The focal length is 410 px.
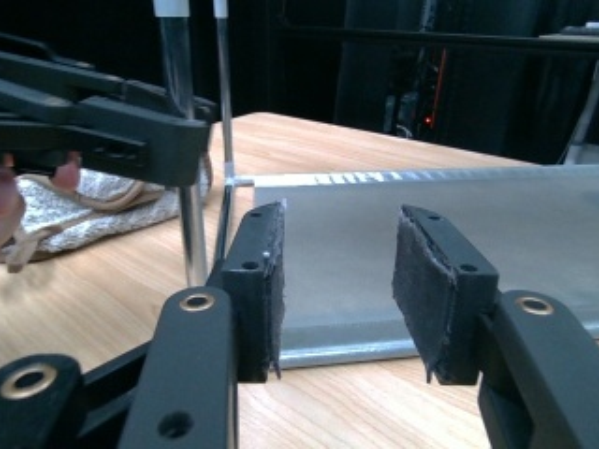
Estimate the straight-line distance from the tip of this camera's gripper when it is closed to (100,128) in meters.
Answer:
0.092

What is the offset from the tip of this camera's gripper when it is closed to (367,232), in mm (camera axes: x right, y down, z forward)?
(49, 1, 240)

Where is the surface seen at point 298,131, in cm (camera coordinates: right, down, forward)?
(-0.1, -14.4, 63.5)

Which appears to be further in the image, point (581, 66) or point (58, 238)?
point (581, 66)

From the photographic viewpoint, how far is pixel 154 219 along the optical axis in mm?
368

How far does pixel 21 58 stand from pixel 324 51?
141.9 centimetres

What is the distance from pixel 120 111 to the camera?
13.8 cm

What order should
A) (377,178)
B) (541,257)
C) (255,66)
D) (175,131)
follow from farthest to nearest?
(255,66) → (377,178) → (541,257) → (175,131)

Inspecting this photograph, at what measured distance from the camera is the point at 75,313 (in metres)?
0.263

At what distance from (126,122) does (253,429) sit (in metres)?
0.144

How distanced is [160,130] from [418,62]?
2.022 m

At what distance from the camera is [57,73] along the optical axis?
163mm

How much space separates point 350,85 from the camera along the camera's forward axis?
1.497m

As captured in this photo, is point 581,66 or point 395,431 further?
point 581,66

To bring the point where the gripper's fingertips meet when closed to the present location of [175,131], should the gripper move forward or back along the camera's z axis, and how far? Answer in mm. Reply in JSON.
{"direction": "forward", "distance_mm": 29}

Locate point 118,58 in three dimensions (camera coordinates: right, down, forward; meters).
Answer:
(-0.526, -0.484, 1.191)

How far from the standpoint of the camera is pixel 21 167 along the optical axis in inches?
5.65

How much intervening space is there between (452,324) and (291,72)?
5.325 feet

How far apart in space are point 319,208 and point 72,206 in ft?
0.704

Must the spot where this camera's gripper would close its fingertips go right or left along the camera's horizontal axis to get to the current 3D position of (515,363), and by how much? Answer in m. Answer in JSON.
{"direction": "right", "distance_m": 0.022}

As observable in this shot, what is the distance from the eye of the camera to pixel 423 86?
1965 millimetres

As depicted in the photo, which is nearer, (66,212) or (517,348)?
(517,348)

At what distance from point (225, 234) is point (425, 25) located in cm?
189.4

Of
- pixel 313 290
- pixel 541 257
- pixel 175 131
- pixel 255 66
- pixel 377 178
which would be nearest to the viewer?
pixel 175 131

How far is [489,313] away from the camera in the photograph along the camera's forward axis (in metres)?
0.075

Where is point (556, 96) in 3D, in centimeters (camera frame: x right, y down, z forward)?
(107.8, -53.7, 167.5)

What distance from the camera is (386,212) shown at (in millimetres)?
388
